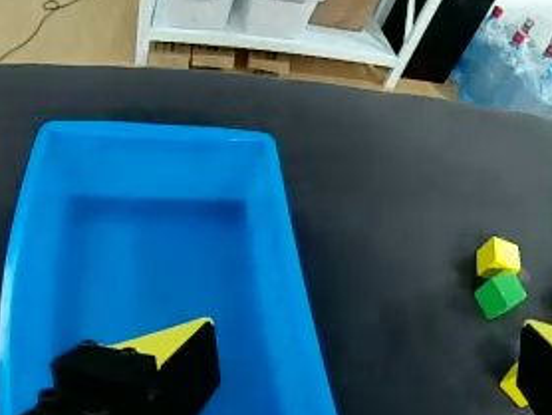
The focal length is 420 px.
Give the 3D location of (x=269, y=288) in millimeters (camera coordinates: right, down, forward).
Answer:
(-6, 53, 272)

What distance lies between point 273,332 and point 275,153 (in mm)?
120

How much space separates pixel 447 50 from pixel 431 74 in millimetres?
154

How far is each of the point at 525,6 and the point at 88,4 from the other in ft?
8.093

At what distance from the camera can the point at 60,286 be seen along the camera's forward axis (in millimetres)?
262

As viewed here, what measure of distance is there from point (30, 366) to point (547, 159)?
25.30 inches

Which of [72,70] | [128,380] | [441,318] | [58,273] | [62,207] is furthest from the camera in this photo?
[72,70]

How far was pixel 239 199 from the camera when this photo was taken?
0.339 m

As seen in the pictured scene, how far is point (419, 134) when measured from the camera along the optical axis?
1.520ft

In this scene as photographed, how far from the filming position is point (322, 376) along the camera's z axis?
0.677 feet

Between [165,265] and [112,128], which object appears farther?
[165,265]

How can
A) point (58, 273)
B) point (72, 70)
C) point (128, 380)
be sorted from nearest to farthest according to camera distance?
1. point (128, 380)
2. point (58, 273)
3. point (72, 70)

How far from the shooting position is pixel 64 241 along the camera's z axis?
0.282 metres

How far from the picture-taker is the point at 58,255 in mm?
274

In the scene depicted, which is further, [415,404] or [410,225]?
[410,225]

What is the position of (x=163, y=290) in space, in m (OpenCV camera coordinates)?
(-0.080, 0.058, 0.283)

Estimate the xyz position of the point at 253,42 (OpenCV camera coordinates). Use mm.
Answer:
(-107, -633, 1541)

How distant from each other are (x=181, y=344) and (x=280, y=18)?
157.5cm

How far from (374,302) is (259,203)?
0.391 feet

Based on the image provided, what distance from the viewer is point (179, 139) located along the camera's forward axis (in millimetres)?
281

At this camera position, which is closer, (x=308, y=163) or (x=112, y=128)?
(x=112, y=128)

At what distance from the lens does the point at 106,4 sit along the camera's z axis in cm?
168.5

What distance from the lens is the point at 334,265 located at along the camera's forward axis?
33.2 cm
